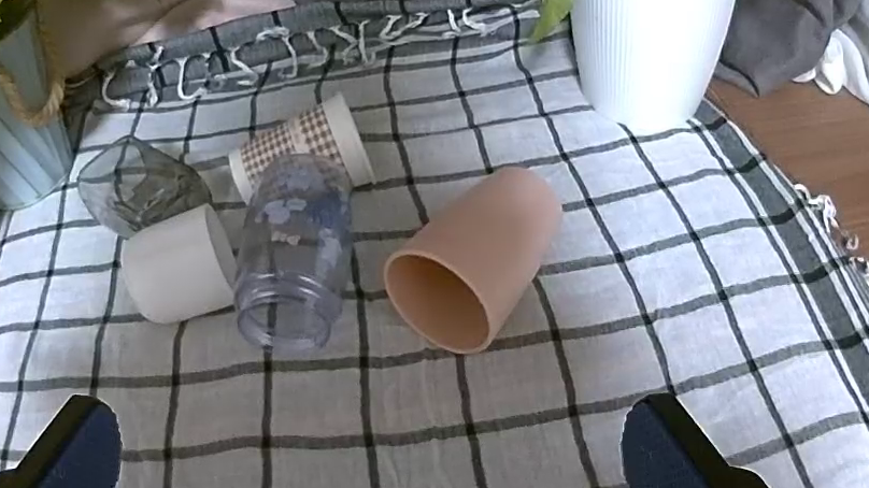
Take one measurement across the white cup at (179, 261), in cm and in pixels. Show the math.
Real span ≈ 6.5 cm
Edges: (163, 221), (201, 316)
Span in the image = √((201 − 163)² + (316 − 221)²) = 102 px
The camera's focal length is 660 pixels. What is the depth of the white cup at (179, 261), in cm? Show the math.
Distance = focal length × real span / span in the image = 660 × 6.5 / 102 = 42.1 cm
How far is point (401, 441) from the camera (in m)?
0.350
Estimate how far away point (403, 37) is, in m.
0.616
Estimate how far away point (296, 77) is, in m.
0.614
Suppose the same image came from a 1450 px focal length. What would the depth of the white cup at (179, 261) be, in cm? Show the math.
Distance = focal length × real span / span in the image = 1450 × 6.5 / 102 = 92.4 cm
